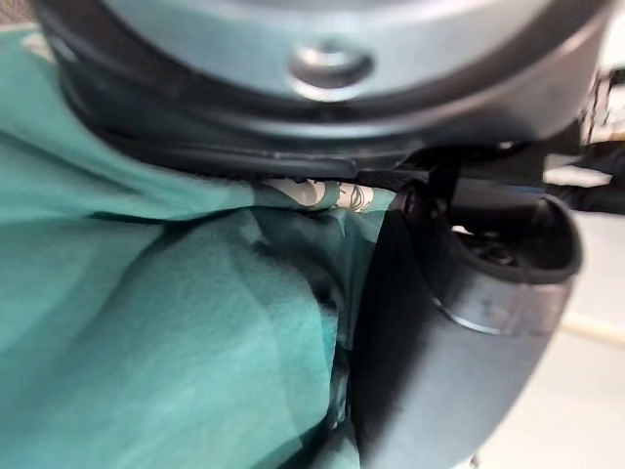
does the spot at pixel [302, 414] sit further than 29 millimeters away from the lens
Yes
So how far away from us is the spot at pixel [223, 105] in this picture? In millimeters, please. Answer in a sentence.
The depth is 51 millimeters.
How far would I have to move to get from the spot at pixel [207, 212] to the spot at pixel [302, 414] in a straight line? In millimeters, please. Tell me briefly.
About 52 millimeters, straight-line.
